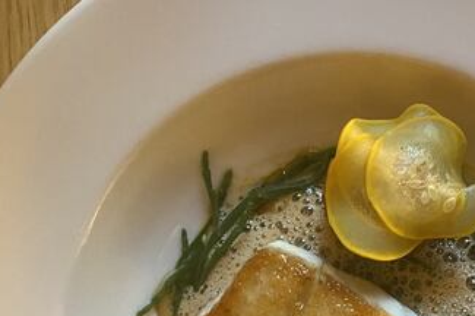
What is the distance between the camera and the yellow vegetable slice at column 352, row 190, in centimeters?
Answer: 42.9 cm
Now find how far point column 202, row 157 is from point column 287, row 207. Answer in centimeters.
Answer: 3.5 cm
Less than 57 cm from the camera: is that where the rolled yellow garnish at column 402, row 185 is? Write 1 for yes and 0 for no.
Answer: 1
